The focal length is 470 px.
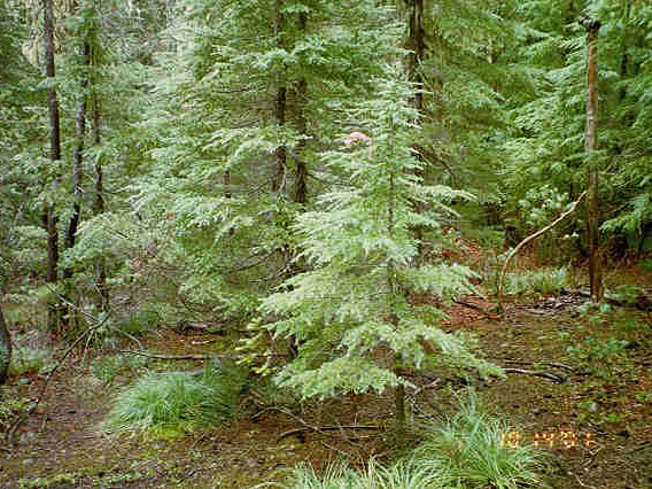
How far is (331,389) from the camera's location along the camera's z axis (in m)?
3.64

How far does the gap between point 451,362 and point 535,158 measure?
23.4ft

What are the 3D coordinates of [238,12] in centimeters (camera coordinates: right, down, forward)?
(-100, -264, 538)

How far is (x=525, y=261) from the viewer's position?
11717mm

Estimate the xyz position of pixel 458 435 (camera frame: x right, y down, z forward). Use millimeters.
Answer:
(1262, 1821, 4521)

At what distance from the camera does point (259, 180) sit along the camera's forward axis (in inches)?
241

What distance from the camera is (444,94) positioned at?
6.99 meters

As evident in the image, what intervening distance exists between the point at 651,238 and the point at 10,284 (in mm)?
13282

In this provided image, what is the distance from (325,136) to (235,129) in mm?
1074

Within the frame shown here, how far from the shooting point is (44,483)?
491 centimetres

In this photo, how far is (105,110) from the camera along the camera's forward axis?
9.12m

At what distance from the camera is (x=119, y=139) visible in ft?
27.7

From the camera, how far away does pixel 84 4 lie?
8.56m

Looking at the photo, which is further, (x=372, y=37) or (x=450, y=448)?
(x=372, y=37)

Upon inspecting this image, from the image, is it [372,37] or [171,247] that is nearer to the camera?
[372,37]

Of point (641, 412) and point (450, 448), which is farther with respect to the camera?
point (641, 412)

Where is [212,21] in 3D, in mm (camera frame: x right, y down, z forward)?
(-1406, -2774, 5872)

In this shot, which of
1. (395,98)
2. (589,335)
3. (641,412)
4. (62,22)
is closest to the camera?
(395,98)

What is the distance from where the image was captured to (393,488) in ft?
12.1

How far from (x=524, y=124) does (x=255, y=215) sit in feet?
24.5

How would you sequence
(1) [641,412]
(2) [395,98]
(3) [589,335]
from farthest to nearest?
1. (3) [589,335]
2. (1) [641,412]
3. (2) [395,98]

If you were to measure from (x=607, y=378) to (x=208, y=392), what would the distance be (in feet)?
16.5

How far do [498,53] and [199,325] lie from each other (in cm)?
1091
